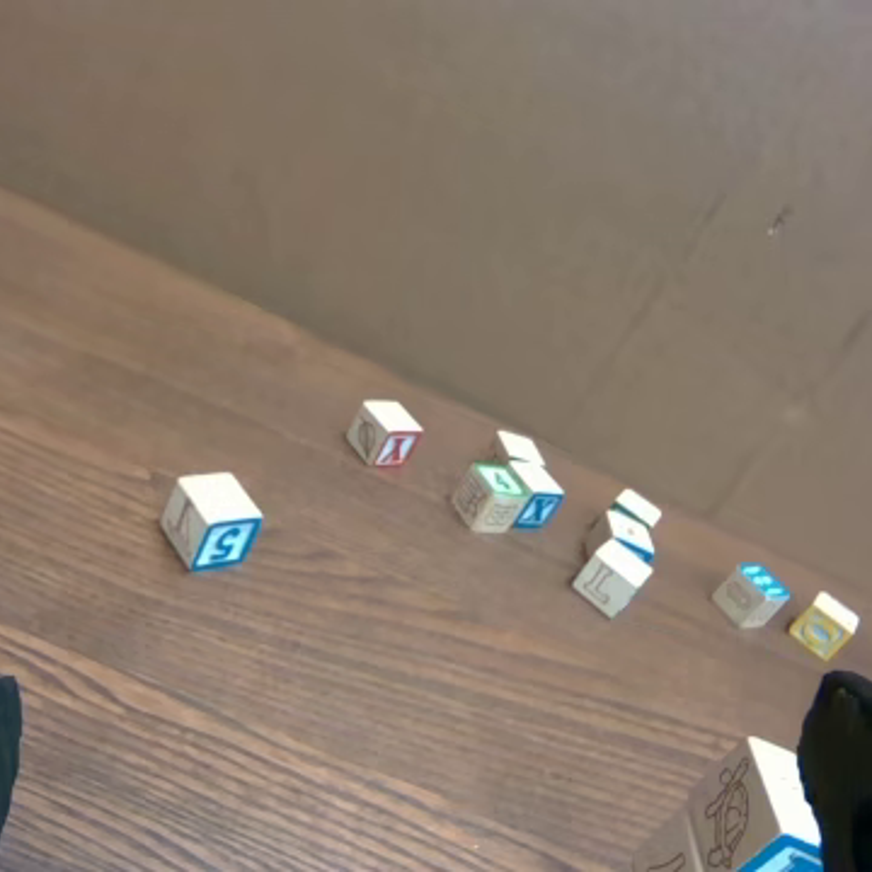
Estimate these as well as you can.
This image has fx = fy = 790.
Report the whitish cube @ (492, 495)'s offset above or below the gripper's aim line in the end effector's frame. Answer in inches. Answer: down 6.5 inches
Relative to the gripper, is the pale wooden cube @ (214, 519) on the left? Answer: yep
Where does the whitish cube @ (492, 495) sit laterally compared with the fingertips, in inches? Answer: right 2.6 inches
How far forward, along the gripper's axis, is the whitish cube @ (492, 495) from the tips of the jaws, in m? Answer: approx. 0.335 metres
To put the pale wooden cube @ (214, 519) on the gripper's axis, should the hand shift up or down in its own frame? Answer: down
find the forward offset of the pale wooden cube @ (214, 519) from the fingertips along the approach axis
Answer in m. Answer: approx. 0.216 metres
